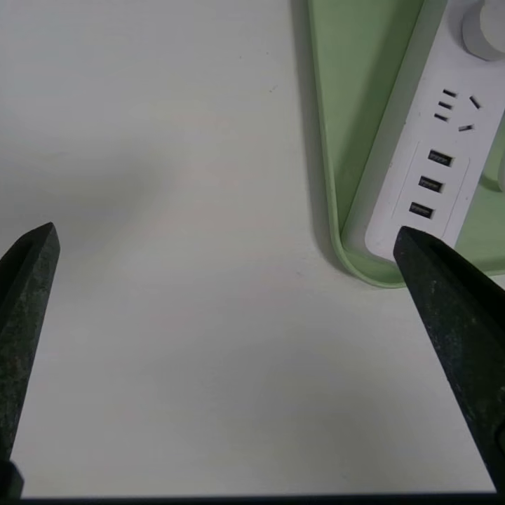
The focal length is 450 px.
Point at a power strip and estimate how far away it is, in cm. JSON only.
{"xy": [450, 93], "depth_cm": 22.7}
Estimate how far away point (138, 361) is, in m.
0.26
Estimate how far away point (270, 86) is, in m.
0.25
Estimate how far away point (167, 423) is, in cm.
26.0
